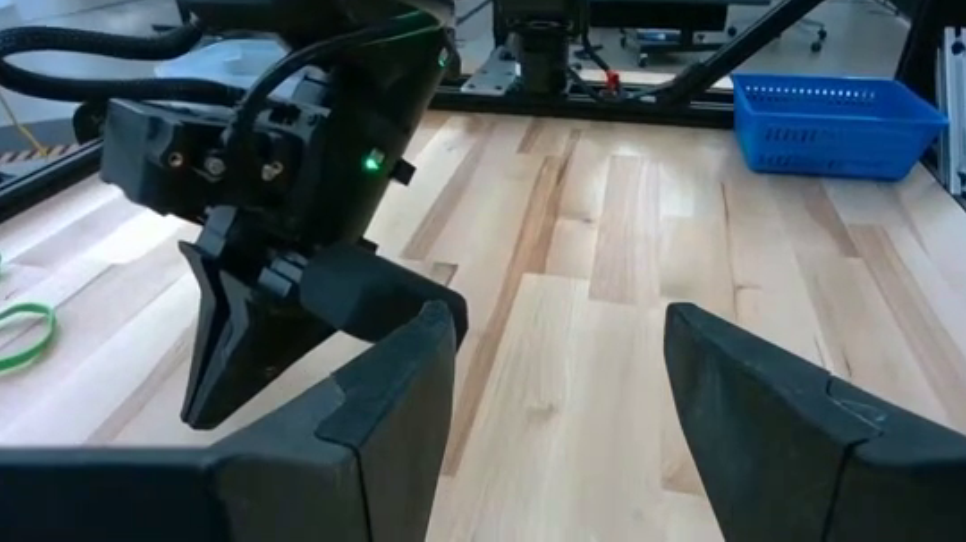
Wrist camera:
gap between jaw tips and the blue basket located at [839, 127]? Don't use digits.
forty-four centimetres
